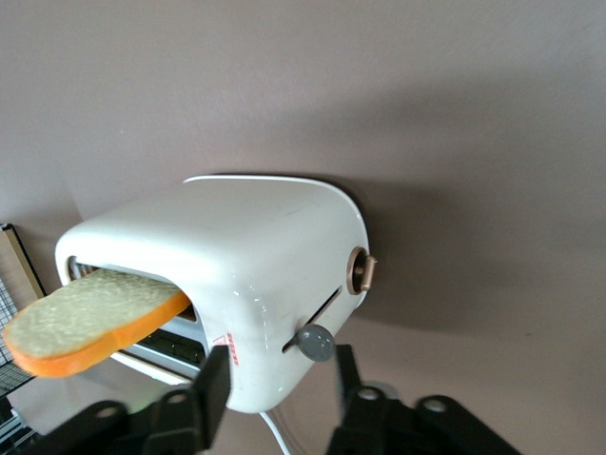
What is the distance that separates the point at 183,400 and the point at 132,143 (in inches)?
16.40

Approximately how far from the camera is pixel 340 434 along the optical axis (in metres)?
0.080

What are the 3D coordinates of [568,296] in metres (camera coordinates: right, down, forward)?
(0.198, 0.052, 0.268)

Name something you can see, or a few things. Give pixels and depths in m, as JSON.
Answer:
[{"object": "small grey toaster button", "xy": [316, 342], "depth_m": 0.215}]

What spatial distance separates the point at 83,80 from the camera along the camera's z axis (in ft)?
1.489

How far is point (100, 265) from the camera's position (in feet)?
0.874

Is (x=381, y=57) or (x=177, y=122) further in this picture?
(x=177, y=122)

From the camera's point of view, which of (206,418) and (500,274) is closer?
(206,418)

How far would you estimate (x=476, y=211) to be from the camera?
28.0 cm

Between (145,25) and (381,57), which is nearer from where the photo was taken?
(381,57)

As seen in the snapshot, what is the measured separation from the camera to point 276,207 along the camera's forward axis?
0.278m

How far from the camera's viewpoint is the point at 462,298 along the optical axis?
0.310 metres

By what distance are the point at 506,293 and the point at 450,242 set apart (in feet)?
0.196

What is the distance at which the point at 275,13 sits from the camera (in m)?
0.303

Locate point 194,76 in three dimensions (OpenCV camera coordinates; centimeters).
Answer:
(-10.9, -15.1, 36.7)

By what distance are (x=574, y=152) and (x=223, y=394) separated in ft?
0.839

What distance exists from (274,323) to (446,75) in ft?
0.677

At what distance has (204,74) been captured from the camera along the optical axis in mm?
360
